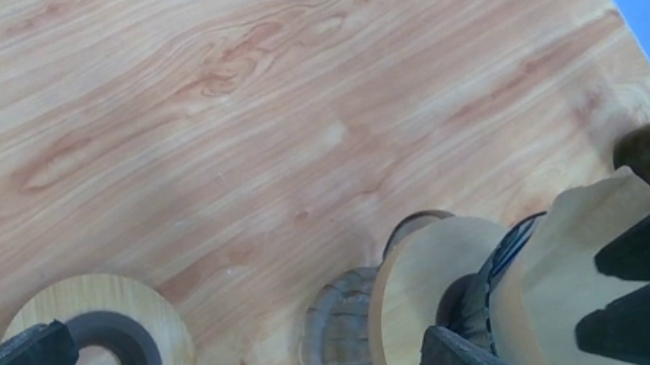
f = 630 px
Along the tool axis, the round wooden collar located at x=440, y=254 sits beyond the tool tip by 0.115 m.
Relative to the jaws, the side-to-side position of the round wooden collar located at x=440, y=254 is 0.096 m to the right.
